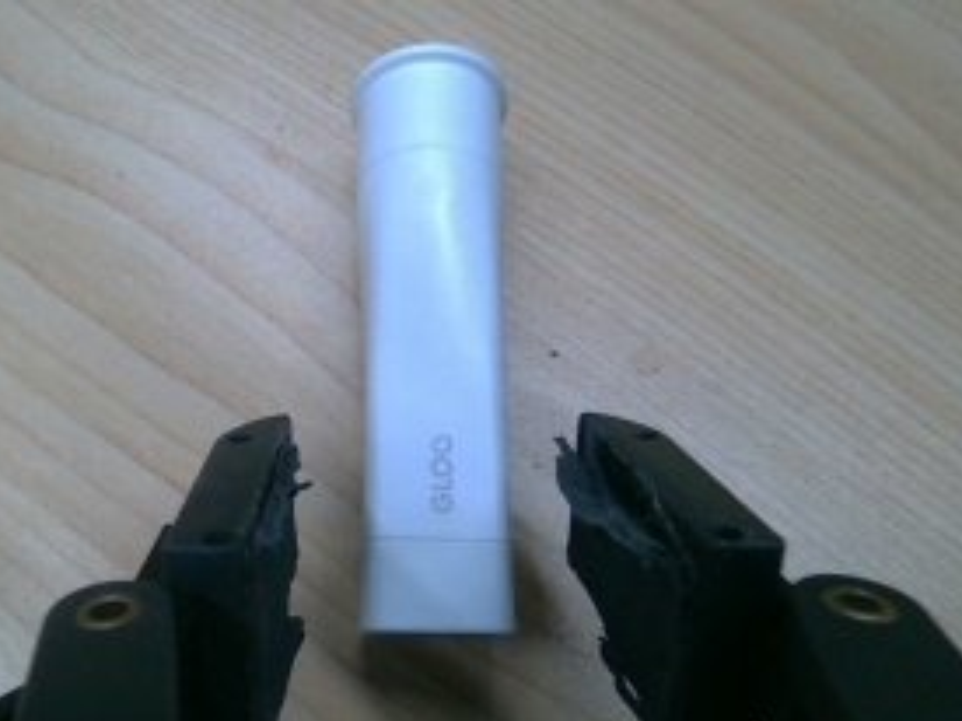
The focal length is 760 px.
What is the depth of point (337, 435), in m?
0.124
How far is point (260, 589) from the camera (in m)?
0.073
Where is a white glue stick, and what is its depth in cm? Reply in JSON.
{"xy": [428, 89], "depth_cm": 11.6}
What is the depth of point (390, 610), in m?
0.096
